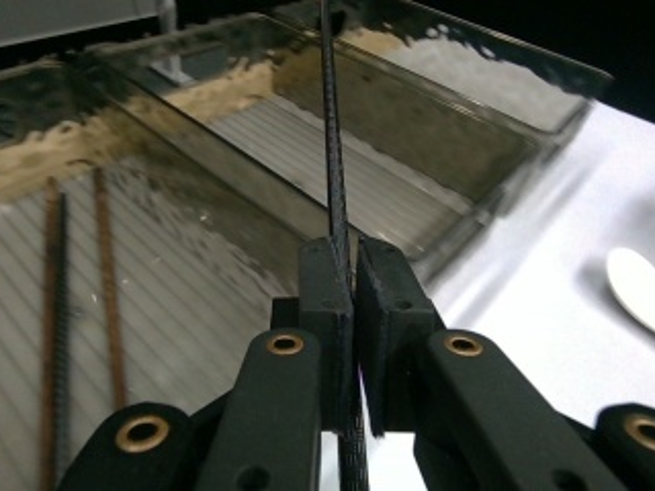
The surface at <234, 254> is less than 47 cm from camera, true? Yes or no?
Yes
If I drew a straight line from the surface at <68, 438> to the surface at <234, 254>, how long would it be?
About 11.6 cm
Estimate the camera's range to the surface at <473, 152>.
About 32.0 cm
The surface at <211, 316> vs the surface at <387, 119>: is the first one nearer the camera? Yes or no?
Yes
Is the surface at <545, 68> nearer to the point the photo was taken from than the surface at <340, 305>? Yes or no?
No
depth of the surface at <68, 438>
About 19.2 cm
